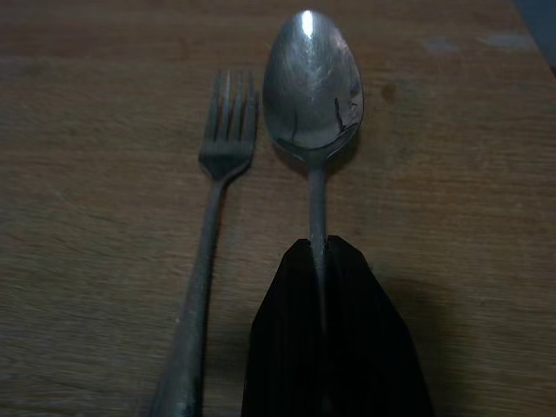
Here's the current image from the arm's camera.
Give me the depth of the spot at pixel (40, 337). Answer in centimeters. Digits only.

11.2

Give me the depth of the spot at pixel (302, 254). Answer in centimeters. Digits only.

9.4

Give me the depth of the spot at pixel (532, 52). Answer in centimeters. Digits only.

18.3

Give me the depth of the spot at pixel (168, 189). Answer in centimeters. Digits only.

14.1

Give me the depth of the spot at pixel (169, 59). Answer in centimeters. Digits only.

19.1

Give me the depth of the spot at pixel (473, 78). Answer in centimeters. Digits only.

17.4

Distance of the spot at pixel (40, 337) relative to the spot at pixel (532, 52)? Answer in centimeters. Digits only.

25.0

